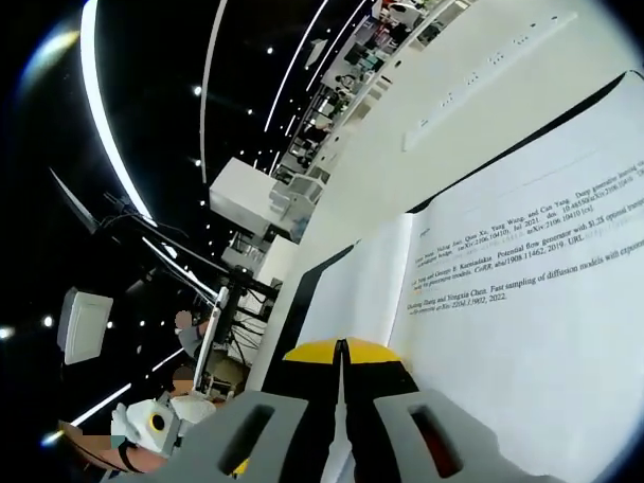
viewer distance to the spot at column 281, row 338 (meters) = 0.33
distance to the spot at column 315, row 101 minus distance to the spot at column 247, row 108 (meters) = 0.97
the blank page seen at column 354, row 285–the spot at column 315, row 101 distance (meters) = 5.80
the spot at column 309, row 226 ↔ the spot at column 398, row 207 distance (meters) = 0.42
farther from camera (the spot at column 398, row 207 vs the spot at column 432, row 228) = spot at column 398, row 207
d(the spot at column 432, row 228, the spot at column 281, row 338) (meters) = 0.30
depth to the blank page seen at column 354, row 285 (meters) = 0.17
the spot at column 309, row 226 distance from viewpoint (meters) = 0.59
